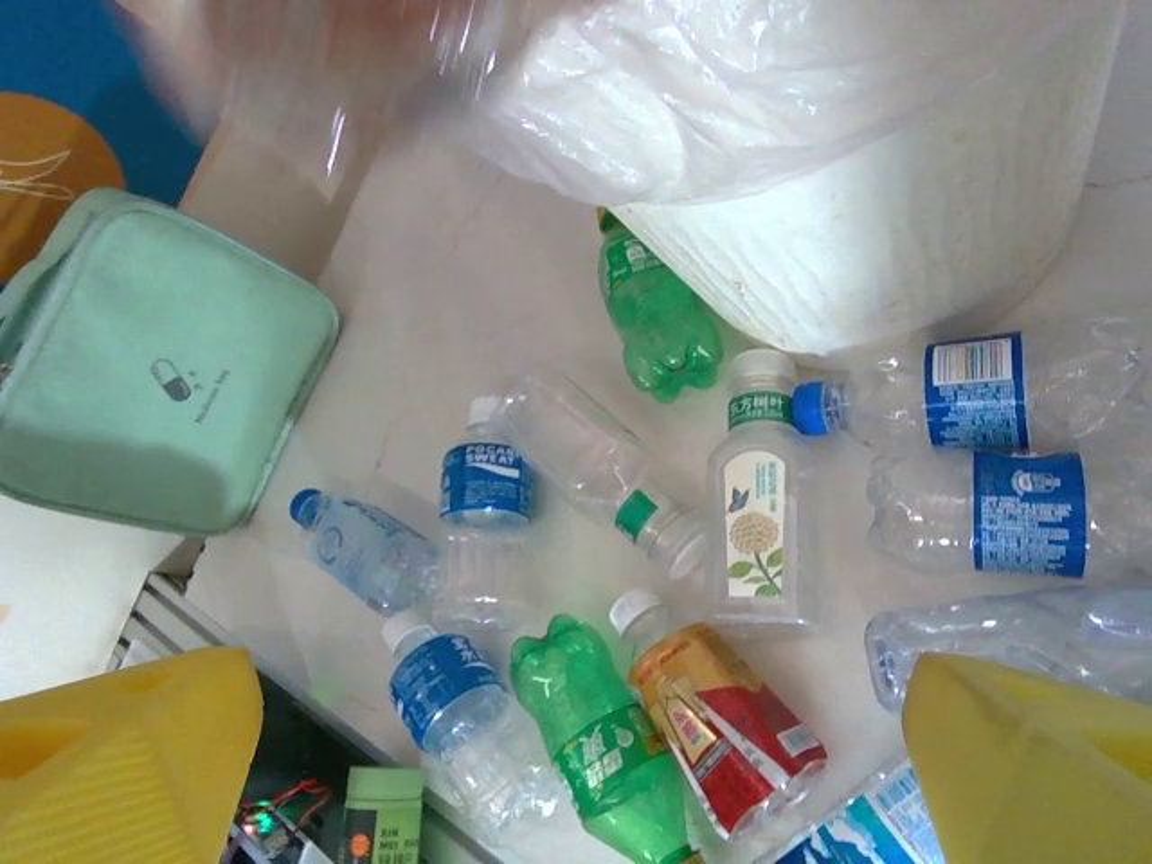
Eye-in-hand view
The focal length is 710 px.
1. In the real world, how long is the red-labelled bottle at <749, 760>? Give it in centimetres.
Approximately 12.7cm.
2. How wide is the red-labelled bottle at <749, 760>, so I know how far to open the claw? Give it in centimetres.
roughly 5.4cm
